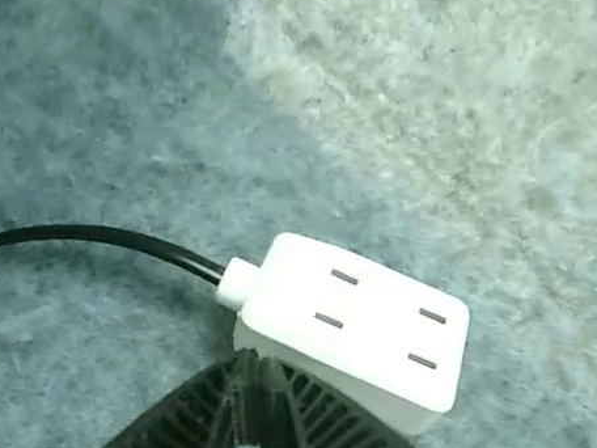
closer to viewer the white outlet block @ (355, 338) vs the spot at (212, 17): the white outlet block @ (355, 338)
depth to the spot at (361, 337): 4.9 inches
the spot at (72, 263) depth (from camera): 5.9 inches
distance from the white outlet block @ (355, 338) to the spot at (564, 434): 2.7 inches
the spot at (139, 0) / the spot at (361, 337) distance: 4.0 inches
Euclidean distance the spot at (104, 421) to the spot at (72, 263): 1.6 inches
Distance (the spot at (212, 17), the spot at (313, 231)): 2.4 inches
the spot at (564, 434) camera distance: 5.8 inches
